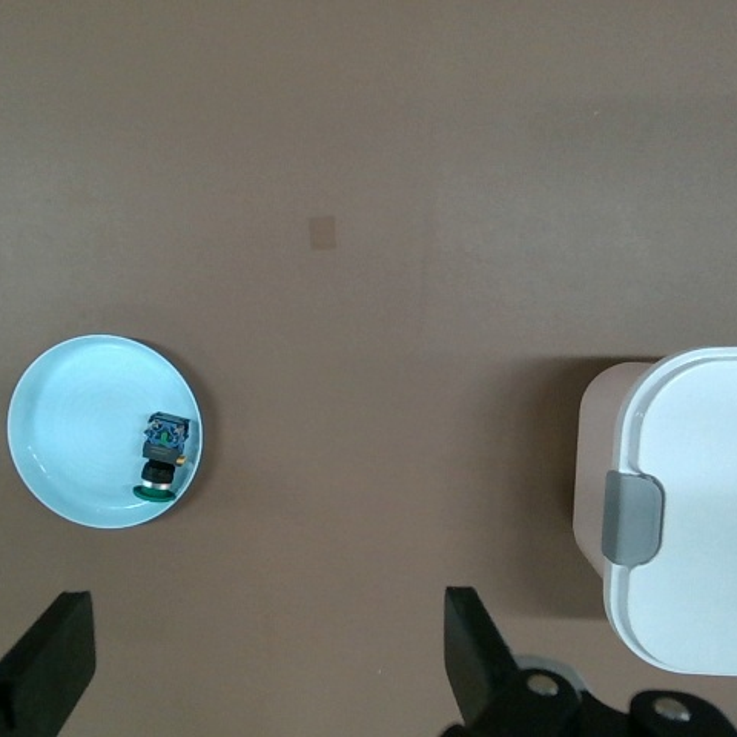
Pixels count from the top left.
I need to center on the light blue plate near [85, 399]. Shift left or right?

left

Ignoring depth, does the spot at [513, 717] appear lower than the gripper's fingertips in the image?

yes

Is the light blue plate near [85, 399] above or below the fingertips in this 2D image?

above

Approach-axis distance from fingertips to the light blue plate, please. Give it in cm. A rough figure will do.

40

